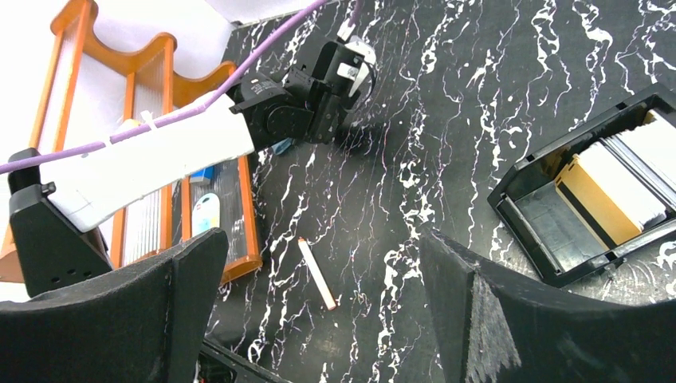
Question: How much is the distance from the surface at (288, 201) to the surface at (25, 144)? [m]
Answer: About 0.488 metres, straight-line.

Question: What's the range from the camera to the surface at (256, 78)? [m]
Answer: The camera is 0.398 metres from the surface at (256, 78).

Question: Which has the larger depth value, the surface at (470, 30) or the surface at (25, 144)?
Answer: The surface at (25, 144) is farther.

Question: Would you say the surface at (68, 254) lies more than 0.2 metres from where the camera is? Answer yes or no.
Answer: yes

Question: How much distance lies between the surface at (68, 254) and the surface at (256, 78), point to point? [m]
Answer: Around 0.257 metres.

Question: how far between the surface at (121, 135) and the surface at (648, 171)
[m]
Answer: Looks like 0.491 metres.

